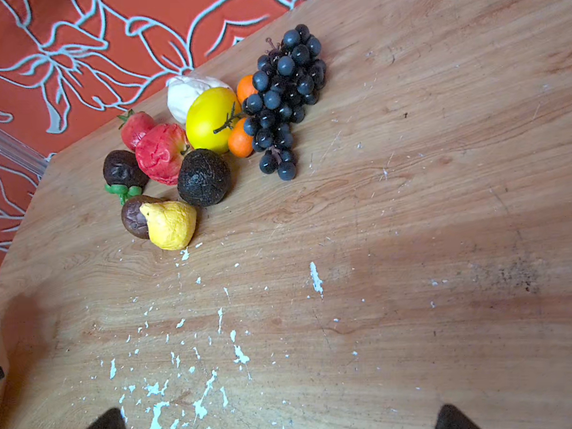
If this image were spun half a turn, would the gripper appear left of the lemon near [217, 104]?
=> yes
Swiping the lemon away from the gripper: left or right, from the camera's view?
=> left
